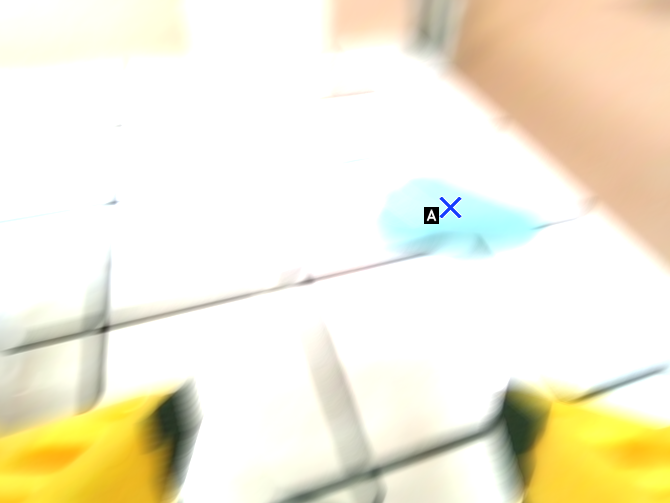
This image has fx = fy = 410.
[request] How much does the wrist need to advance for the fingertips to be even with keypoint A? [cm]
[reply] ~16.9 cm
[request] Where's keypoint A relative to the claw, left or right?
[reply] Right
